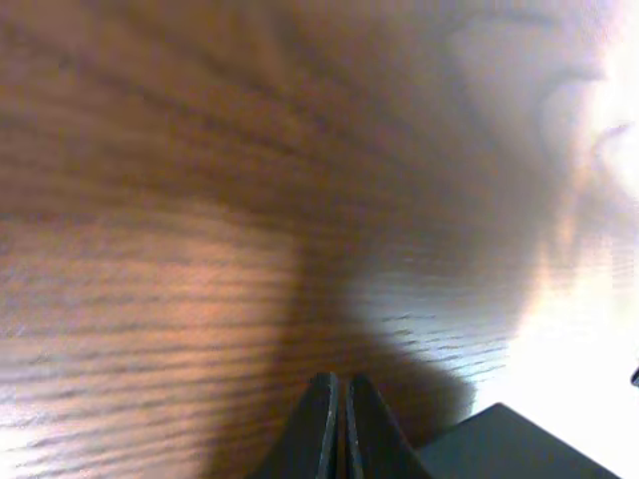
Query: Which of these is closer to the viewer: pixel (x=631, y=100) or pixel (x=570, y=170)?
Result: pixel (x=570, y=170)
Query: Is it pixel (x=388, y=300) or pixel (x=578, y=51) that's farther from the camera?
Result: pixel (x=578, y=51)
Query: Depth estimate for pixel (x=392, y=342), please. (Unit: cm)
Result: 19.1
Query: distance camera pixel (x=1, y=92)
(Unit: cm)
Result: 8.4
